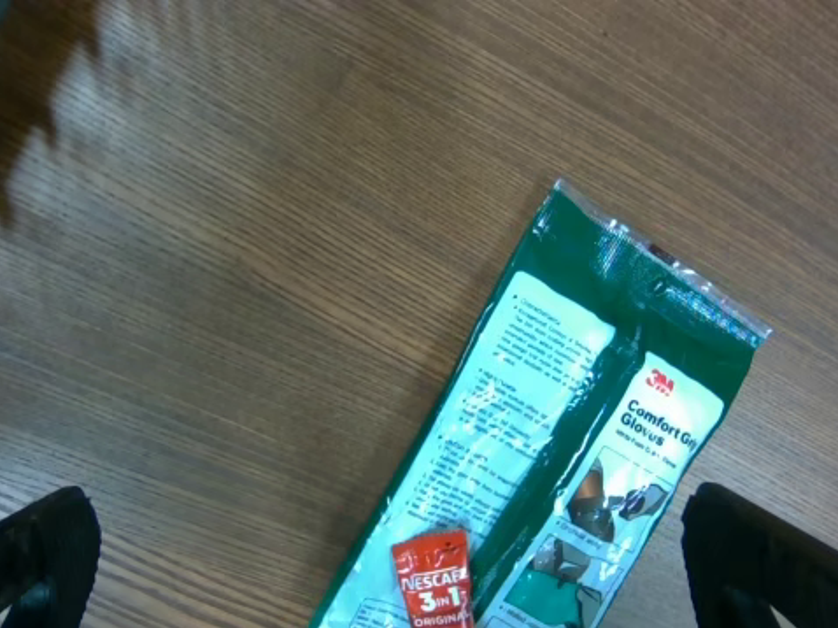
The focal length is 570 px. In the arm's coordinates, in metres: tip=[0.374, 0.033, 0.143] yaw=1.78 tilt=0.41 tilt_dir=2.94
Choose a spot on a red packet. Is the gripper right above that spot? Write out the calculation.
Red packet: at (430, 558)
Spot straight below the gripper: (328, 367)
Error right in the image ≈ 0.044 m
Error up in the image ≈ -0.083 m
Image right, in the arm's axes = (cos(yaw), sin(yaw)) = (cos(1.78), sin(1.78)) = (-0.208, 0.978)
Image up, in the arm's axes = (-sin(yaw), cos(yaw)) = (-0.978, -0.208)
Move = error right · image right + error up · image up = 0.044 · (-0.208, 0.978) + (-0.083) · (-0.978, -0.208) = (0.072, 0.060) m
Target = tip + move = (0.374, 0.033) + (0.072, 0.060) = (0.446, 0.093) m
Distance to move = √(0.072² + 0.060²) = 0.094 m
Lined up (within 0.02 m)? 0.094 ≥ 0.02, so no
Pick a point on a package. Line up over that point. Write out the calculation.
Package: at (586, 402)
Spot straight below the gripper: (328, 367)
Error right in the image ≈ 0.113 m
Error up in the image ≈ -0.015 m
Image right, in the arm's axes = (cos(yaw), sin(yaw)) = (cos(1.78), sin(1.78)) = (-0.208, 0.978)
Image up, in the arm's axes = (-sin(yaw), cos(yaw)) = (-0.978, -0.208)
Move = error right · image right + error up · image up = 0.113 · (-0.208, 0.978) + (-0.015) · (-0.978, -0.208) = (-0.009, 0.114) m
Target = tip + move = (0.374, 0.033) + (-0.009, 0.114) = (0.365, 0.147) m
Distance to move = √((-0.009)² + 0.114²) = 0.114 m
Already lined up (within 0.02 m)? 0.114 ≥ 0.02, so no
